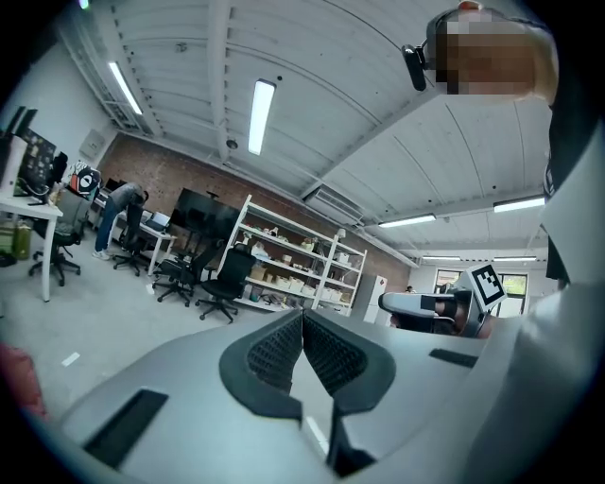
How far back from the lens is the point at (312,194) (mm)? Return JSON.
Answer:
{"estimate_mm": 3296}
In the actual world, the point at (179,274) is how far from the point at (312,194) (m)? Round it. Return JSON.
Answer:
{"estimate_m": 3.03}
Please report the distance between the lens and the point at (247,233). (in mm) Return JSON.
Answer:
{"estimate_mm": 2695}
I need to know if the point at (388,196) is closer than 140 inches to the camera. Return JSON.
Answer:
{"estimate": true}
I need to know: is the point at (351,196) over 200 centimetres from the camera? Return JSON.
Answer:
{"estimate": true}
